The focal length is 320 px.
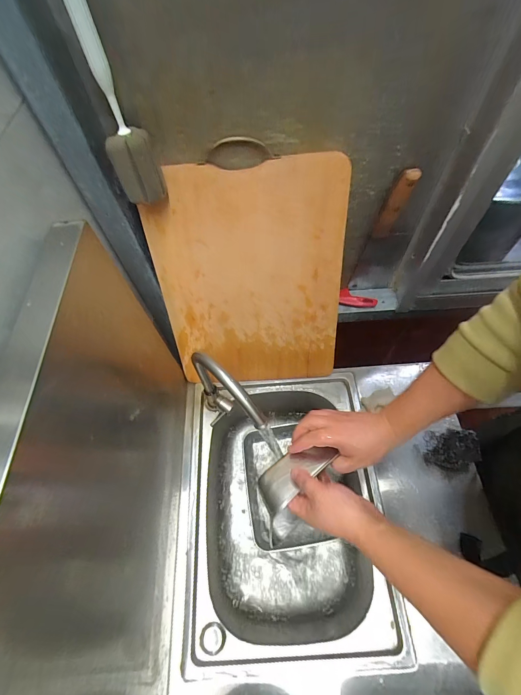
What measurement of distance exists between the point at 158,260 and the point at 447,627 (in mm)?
557

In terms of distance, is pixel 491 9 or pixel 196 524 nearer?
pixel 491 9

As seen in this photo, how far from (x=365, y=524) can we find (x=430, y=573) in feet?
0.245

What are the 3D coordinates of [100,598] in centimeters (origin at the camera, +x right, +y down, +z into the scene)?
(-29.9, 46.9, 60.4)

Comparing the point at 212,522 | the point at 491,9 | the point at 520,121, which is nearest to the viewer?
the point at 491,9

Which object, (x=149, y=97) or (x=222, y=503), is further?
(x=222, y=503)

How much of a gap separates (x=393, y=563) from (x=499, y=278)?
569 millimetres

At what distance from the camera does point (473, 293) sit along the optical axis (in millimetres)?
658

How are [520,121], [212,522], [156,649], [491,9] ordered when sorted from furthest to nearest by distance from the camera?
[212,522]
[156,649]
[520,121]
[491,9]

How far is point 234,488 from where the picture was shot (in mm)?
739

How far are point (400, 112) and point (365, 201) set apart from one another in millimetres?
132

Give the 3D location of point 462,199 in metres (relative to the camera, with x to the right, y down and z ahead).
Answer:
(0.287, -0.209, 0.457)

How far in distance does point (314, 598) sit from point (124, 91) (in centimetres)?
86.1

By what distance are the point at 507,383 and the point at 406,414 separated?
0.126m

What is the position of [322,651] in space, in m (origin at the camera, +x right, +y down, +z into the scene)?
(0.094, 0.461, 0.490)

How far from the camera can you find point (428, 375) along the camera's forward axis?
0.456m

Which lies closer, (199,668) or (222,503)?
(199,668)

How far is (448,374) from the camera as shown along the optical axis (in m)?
0.410

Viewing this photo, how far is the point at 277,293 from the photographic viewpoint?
570mm

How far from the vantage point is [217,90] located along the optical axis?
36.8cm

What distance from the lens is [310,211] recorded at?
480mm

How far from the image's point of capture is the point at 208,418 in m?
0.683

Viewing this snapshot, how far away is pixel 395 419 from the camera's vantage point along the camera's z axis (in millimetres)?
458
